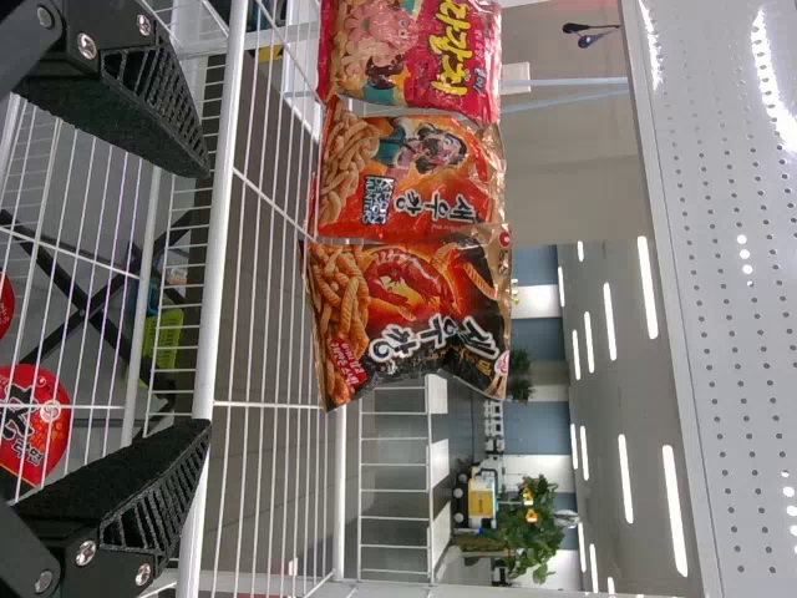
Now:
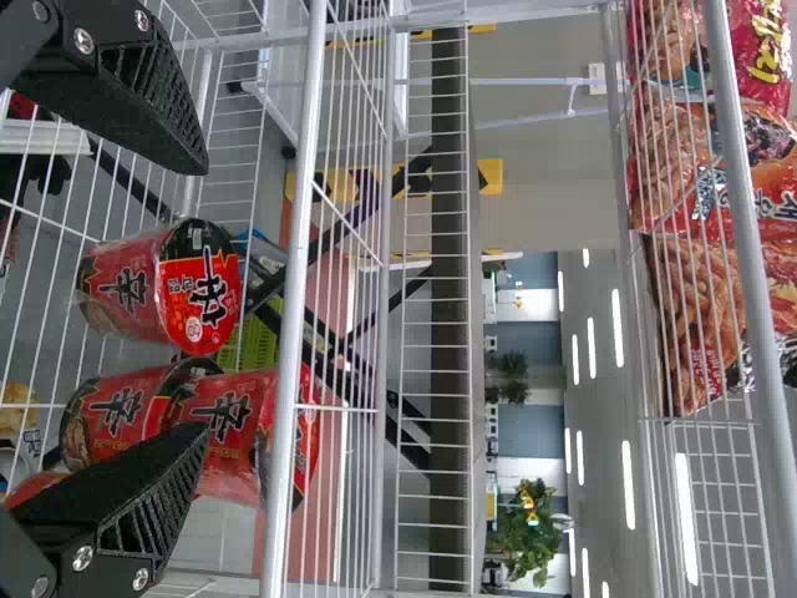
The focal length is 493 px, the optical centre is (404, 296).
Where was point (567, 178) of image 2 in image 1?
[566, 170]
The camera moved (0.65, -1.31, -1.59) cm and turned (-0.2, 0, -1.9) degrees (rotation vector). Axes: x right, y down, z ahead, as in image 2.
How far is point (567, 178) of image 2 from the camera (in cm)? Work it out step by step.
Match in image 1: (566, 170)
Lens distortion: small
With the camera's turn undone = (566, 170) rotated by (0.2, 0, 1.9) degrees = (570, 174)
Disparity in y = 174 - 178 = -4 px, too small to triangulate
Depth by eye ≈ 162.5 cm
